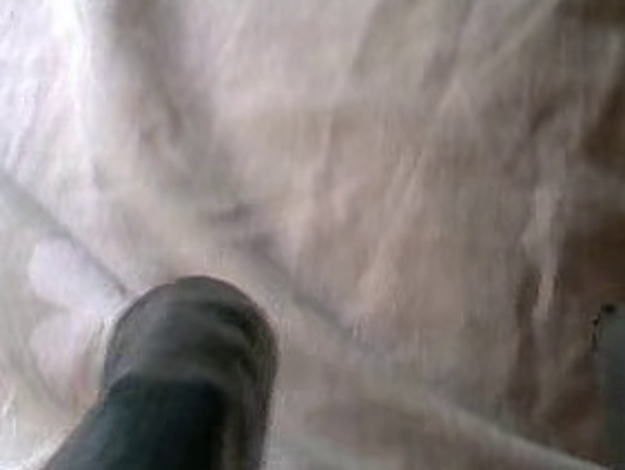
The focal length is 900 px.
Tell me how far it is between the surface at [435, 375] and the surface at [371, 271]. Approx. 0.022 m.
Quick check: how far is the surface at [453, 83] from the surface at [293, 249]? Approx. 0.043 m.
In three-dimensional space, how far apart are the surface at [43, 65] and the surface at [497, 355]? Approx. 0.115 m.
The surface at [497, 355] is how far from the camera? Approx. 0.134 m.
Which is at less depth: the surface at [453, 83] or the surface at [43, 65]? The surface at [453, 83].
Give me the depth of the surface at [435, 375]. Approx. 0.133 m.
Looking at this photo, what's the depth of the surface at [371, 271]? Approx. 0.145 m.
